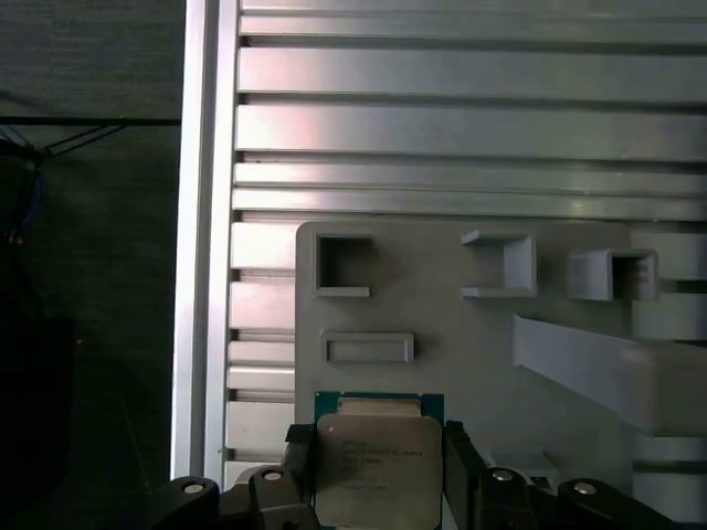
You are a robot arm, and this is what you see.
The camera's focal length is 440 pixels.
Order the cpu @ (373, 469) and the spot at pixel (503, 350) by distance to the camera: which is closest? cpu @ (373, 469)
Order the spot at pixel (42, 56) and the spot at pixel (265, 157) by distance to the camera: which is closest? spot at pixel (265, 157)
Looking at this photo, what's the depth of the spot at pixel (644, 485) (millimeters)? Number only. 284
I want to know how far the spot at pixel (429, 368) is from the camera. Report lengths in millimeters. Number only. 281
